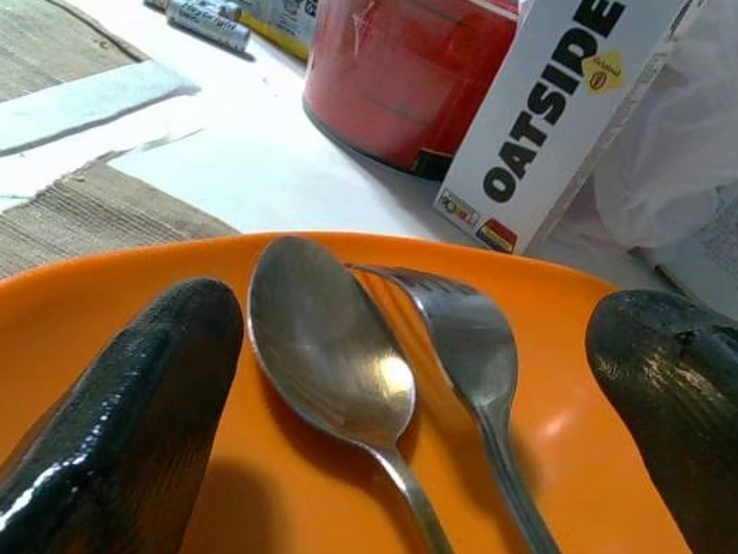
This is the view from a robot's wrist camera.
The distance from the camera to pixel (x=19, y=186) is 15.3cm.
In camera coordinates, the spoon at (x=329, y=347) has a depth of 13.0cm.
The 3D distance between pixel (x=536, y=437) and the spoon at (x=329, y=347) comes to 5.7cm.
